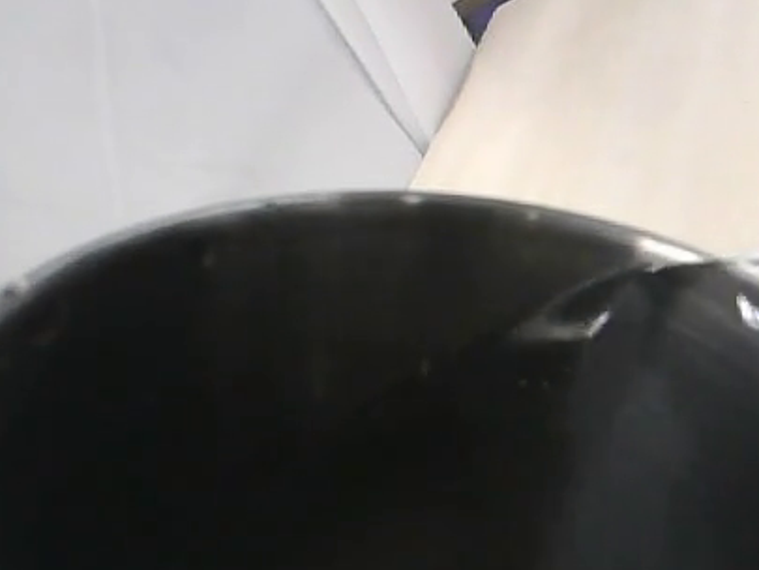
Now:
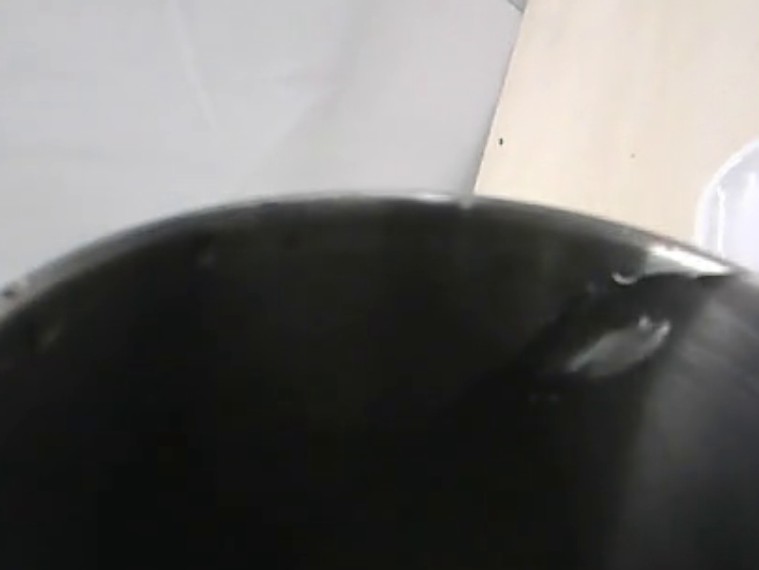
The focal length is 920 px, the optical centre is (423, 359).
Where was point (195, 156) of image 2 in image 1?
[91, 218]
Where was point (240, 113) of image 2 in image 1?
[144, 187]
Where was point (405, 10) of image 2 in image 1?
[317, 130]
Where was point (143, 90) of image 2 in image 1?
[52, 146]
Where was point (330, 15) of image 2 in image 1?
[247, 119]
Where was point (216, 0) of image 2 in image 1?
[141, 81]
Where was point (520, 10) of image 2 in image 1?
[420, 153]
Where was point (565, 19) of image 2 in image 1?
[459, 170]
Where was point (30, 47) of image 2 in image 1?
out of view
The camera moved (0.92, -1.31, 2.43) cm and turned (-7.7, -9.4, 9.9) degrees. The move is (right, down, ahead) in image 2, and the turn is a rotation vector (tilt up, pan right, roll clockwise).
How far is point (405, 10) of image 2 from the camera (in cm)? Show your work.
Same point in image 1: (317, 130)
Lens distortion: small
Corrected for the turn = (317, 130) rotated by (7.7, 9.4, -9.9) degrees = (417, 6)
Disparity in x = 417 - 405 = 12 px
Pixels from centre = 417 - 423 = -6 px
Depth = (focal length · move right - pixels from centre · move ahead) / disparity = (920 · 0.92 - (-6) · 2.43) / 12 = (846.4 - (-14.58)) / 12 = 860.98 / 12 = 71.7 cm
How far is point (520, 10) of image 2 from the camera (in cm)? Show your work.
Same point in image 1: (420, 153)
Lens distortion: small
Corrected for the turn = (420, 153) rotated by (7.7, 9.4, -9.9) degrees = (526, 6)
Disparity in x = 526 - 520 = 6 px, too small to triangulate
Estimated depth ≈ 78.5 cm
